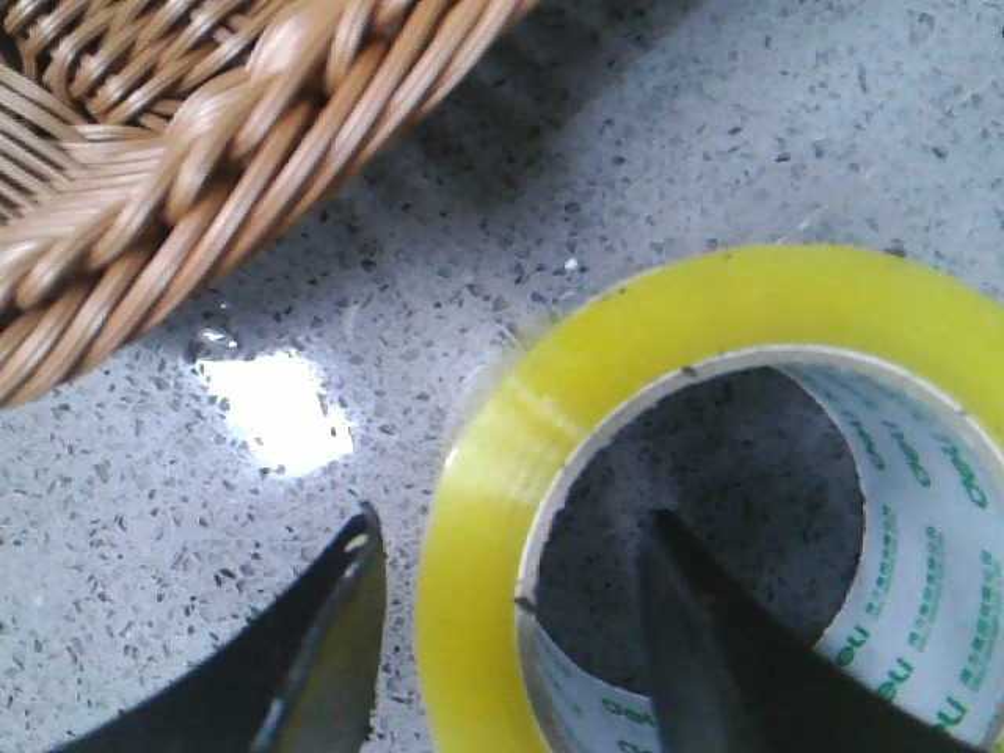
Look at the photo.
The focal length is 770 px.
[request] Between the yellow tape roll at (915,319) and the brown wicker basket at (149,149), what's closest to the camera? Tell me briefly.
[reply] Pretty sure it's the yellow tape roll.
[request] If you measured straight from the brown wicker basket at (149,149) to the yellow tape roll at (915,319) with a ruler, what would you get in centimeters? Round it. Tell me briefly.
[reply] roughly 13 centimeters
